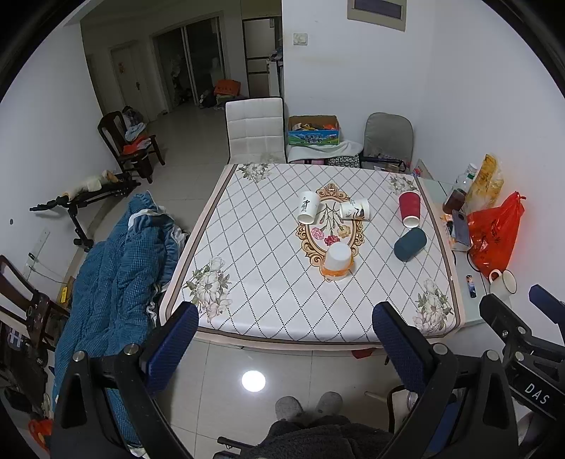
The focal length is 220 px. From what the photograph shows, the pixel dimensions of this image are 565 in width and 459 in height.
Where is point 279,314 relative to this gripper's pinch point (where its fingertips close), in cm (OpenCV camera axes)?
(-1.2, 14.8, 38.0)

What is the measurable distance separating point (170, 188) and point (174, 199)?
0.215 m

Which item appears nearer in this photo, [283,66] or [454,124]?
[454,124]

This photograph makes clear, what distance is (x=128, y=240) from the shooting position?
0.919 meters

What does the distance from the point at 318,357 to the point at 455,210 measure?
976 mm

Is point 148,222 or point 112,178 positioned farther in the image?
point 112,178

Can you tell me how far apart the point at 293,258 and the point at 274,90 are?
8.734ft

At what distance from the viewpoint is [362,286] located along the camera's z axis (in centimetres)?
54.5

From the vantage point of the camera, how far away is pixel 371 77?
1.051 m

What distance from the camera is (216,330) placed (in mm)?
502

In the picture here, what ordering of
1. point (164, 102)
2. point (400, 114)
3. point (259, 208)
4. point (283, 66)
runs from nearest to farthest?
point (259, 208) < point (283, 66) < point (400, 114) < point (164, 102)

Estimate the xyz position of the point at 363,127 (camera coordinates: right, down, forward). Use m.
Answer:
(0.585, -0.829, 1.366)

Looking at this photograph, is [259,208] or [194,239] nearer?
[194,239]

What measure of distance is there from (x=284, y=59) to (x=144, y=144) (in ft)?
5.577

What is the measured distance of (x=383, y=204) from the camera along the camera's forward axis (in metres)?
0.733

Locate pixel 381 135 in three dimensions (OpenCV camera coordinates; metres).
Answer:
(0.699, -0.752, 1.312)

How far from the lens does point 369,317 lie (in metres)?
0.489

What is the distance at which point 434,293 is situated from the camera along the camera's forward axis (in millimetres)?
510

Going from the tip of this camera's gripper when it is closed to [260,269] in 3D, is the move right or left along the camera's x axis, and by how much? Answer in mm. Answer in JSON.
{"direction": "left", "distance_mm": 66}

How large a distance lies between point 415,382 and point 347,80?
5.183 ft

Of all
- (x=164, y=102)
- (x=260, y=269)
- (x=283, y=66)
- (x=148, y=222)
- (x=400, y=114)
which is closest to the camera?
(x=260, y=269)

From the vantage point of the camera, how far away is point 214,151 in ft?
7.850

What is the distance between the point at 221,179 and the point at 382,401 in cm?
138.4

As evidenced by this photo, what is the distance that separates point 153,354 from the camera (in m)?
0.065

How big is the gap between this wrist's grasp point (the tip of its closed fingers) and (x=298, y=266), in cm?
46.5

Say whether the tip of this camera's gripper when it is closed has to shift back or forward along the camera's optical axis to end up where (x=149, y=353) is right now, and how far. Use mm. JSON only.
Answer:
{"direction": "back", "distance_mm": 65}

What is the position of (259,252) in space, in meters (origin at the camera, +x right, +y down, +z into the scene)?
(-0.073, 0.037, 0.625)
